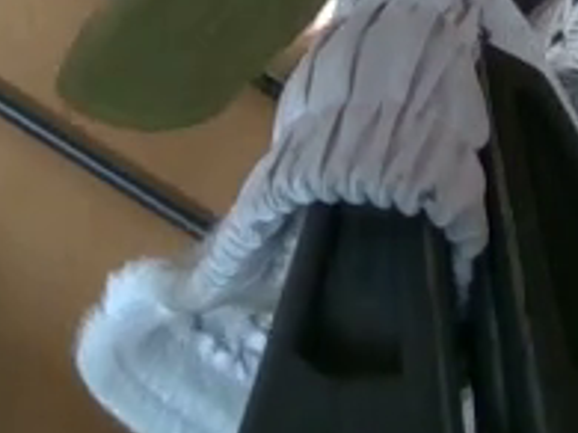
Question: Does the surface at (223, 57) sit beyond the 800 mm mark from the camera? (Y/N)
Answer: N.

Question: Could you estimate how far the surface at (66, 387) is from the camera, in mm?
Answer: Close to 818 mm.

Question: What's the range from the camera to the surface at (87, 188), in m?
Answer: It's 0.876 m away.

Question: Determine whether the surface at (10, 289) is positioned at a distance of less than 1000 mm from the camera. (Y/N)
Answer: Y.

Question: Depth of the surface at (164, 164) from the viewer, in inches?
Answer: The camera is 35.5 in from the surface at (164, 164).

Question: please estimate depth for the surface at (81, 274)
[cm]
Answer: Depth: 85.2 cm.

